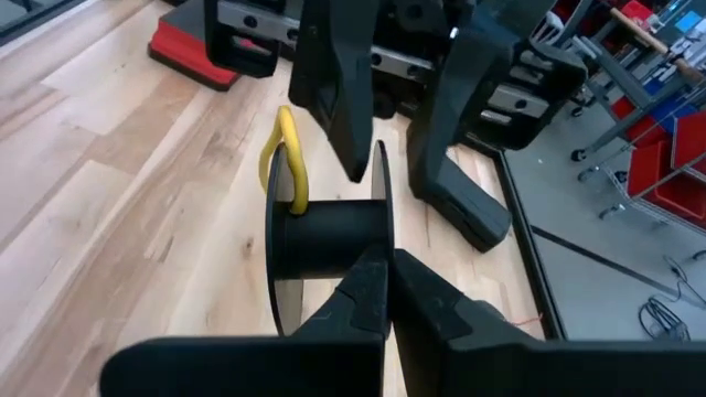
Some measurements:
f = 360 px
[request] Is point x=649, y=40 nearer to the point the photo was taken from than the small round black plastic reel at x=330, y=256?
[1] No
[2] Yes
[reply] 1
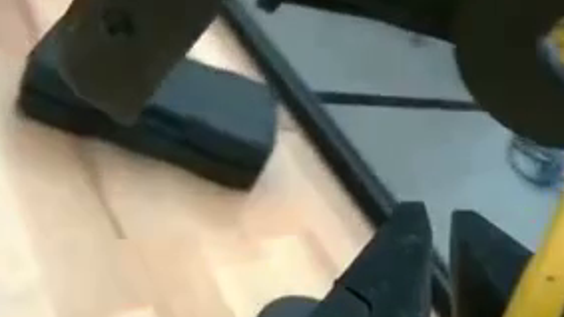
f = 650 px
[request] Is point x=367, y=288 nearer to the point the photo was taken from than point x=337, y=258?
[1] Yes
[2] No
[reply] 1
